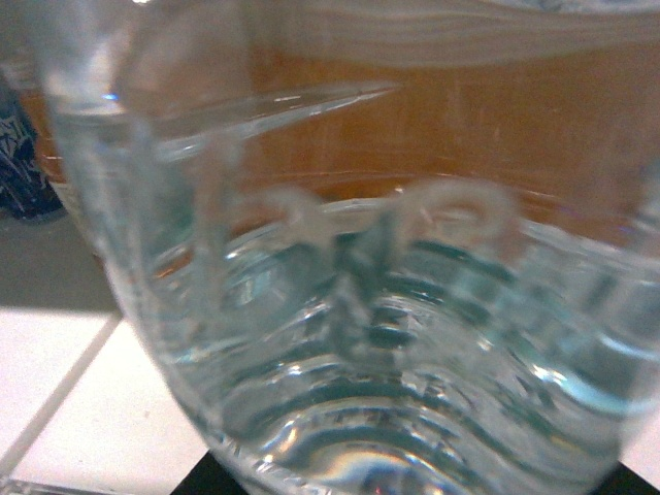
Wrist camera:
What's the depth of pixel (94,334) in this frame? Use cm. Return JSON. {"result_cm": 34.8}
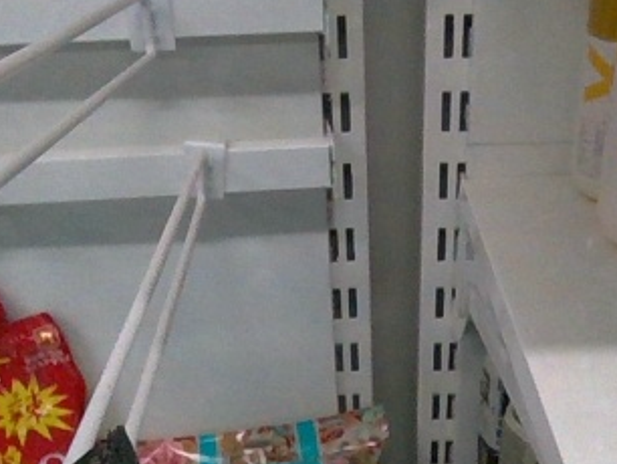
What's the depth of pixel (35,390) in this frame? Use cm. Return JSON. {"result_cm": 60.1}
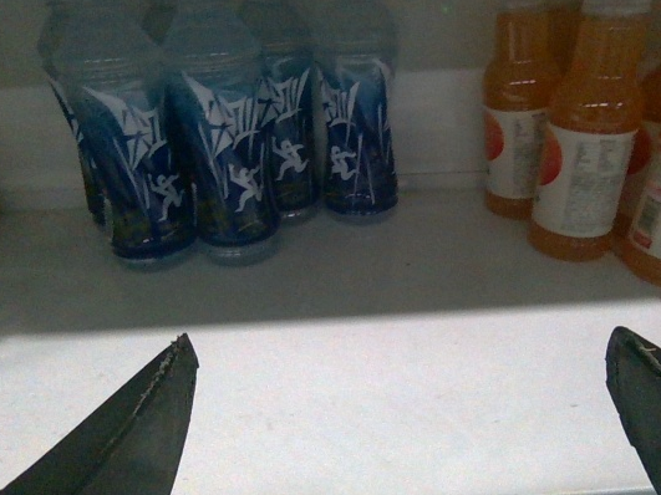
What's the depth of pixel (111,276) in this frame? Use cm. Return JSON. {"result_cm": 40.8}
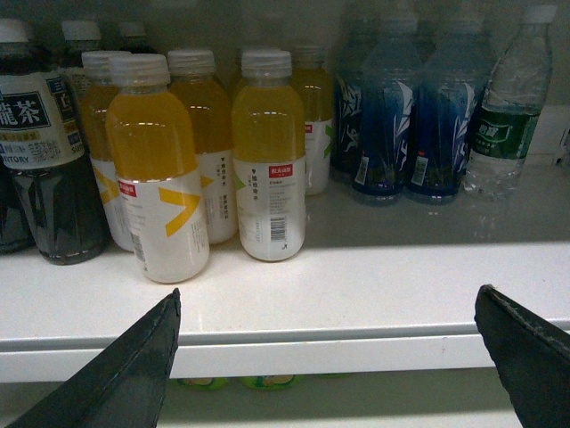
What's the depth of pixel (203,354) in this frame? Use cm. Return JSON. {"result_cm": 26.9}
